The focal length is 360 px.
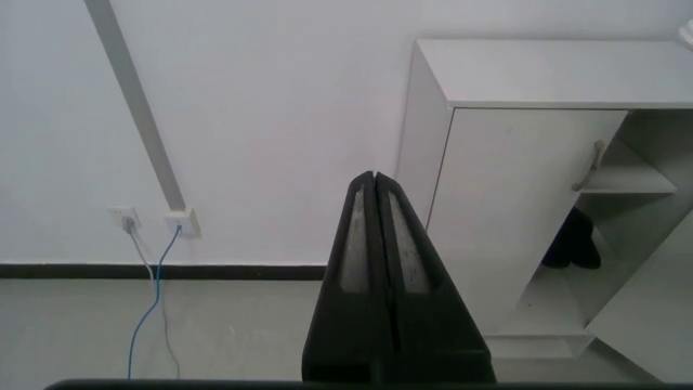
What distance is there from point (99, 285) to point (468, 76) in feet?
4.380

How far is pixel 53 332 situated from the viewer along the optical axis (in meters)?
1.110

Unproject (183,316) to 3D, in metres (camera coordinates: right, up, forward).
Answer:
(-0.524, -0.381, 1.149)

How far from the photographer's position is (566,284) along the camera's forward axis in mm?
1069

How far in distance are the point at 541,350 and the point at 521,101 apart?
91.7 cm

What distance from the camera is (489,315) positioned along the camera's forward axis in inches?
34.89

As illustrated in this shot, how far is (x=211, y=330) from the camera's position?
1118 millimetres

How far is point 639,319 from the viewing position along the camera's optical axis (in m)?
0.843

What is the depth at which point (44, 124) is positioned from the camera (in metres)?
0.841

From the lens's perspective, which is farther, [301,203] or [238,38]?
[301,203]

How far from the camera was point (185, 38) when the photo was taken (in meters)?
0.713

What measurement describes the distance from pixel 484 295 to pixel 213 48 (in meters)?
0.797

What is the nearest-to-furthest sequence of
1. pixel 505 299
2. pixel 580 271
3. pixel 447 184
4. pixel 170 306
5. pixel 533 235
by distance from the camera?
pixel 447 184 → pixel 533 235 → pixel 505 299 → pixel 580 271 → pixel 170 306

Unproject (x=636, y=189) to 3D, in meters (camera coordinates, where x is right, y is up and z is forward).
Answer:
(0.576, 0.020, 0.699)

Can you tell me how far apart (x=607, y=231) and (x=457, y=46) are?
64.3 centimetres

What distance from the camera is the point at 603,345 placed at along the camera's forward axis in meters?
1.114

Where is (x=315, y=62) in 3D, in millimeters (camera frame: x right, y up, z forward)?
(-63, 288, 749)

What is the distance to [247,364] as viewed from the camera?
1.047 m

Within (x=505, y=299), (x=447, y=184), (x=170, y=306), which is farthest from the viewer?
(x=170, y=306)

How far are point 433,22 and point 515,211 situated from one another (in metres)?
0.399

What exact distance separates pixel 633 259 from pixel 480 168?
568 mm

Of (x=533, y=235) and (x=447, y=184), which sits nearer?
(x=447, y=184)
